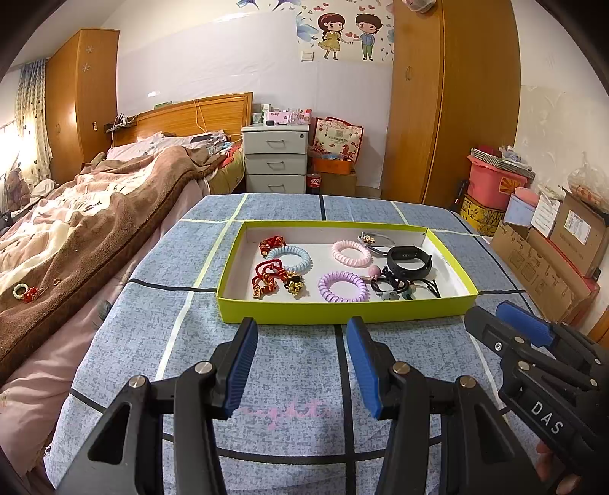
What's the depth to pixel 309,325 (m)? Roughly is fine. Just the number.

0.22

From where the camera stands, is pixel 326,400 or pixel 452,175 closer?

pixel 326,400

Does the camera see pixel 159,171 at a greater distance than pixel 299,300?

Yes

Measure the straight-line distance from pixel 452,175 to pixel 159,171. Answer in m. Roughly is fine. Just the number.

1.33

what is distance of pixel 275,360 to the camera
Answer in m. Roughly is fine. Just the number.

0.18

What's the depth of pixel 361,174 in this frame (m)? Roughly is fine. Just the number.

1.77

distance pixel 361,174 and pixel 275,360
Answer in m. Roughly is fine. Just the number.

1.85

